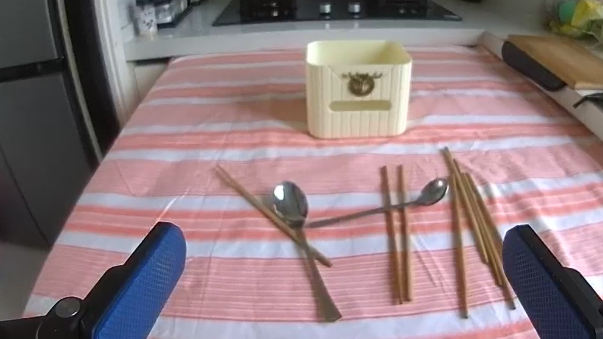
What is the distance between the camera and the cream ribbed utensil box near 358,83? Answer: Around 55.9 centimetres
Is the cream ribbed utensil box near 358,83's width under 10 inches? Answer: Yes
